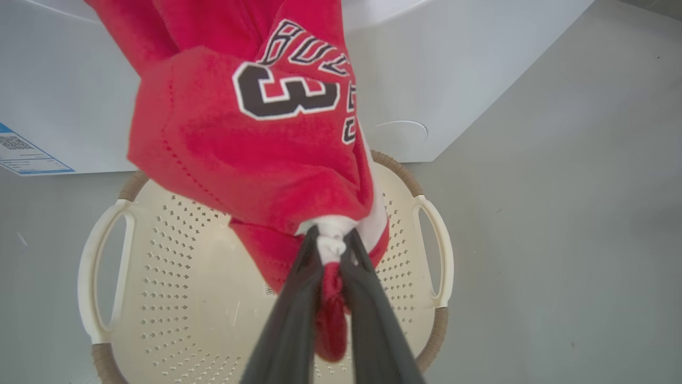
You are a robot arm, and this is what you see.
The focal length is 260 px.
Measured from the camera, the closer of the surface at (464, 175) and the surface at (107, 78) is the surface at (107, 78).
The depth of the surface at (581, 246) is 47.5 cm.
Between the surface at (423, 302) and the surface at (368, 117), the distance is 20.0 cm.
